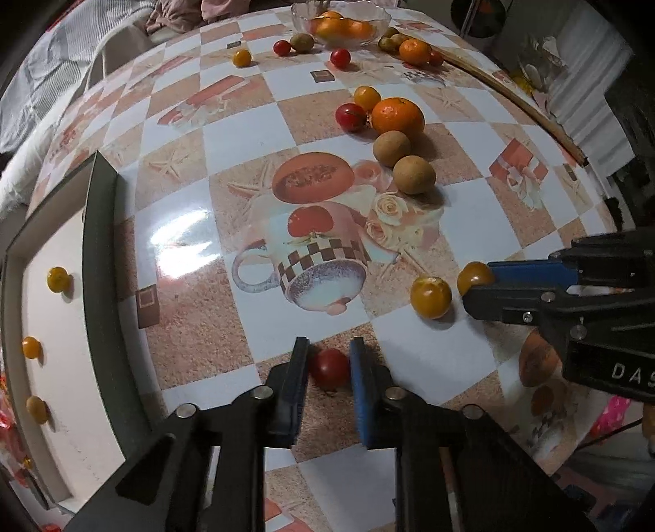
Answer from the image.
Based on this photo, what's the distance between the spot at pixel (260, 310) and the spot at pixel (185, 390), in inches?
=> about 2.6 inches
Is the spot at pixel (260, 310) at a shallower depth than the spot at pixel (478, 418)? (Y/N)
=> N
The spot at pixel (456, 301) is how far from the spot at pixel (371, 73), in inches?
=> about 9.1 inches
How far is it from the spot at pixel (248, 121) over to the spot at pixel (478, 418), in inches?
=> about 9.0 inches
If I'm looking through this camera, how far away is the spot at pixel (371, 73), in inches?
=> about 7.5 inches
Tell me how much more distant the spot at pixel (248, 121) is than the spot at pixel (456, 301). Answer in inches.
=> about 1.1 inches
